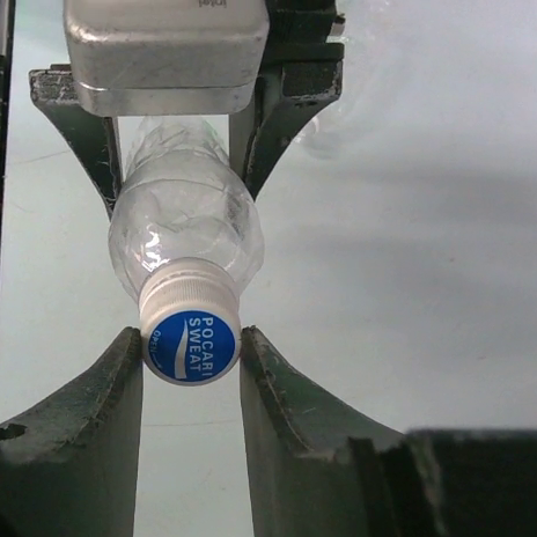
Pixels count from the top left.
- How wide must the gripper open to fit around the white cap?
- ~1.1 inches
